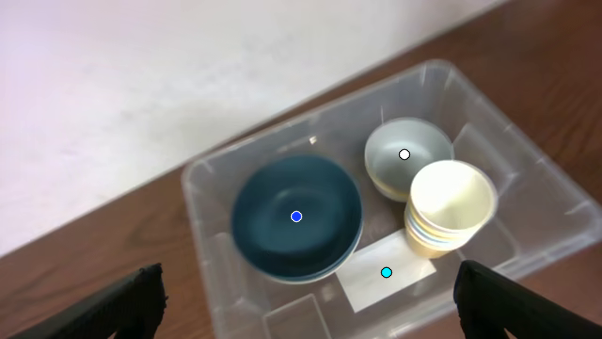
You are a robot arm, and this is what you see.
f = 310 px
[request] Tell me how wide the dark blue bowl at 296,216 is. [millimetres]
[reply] It measures about 164 mm.
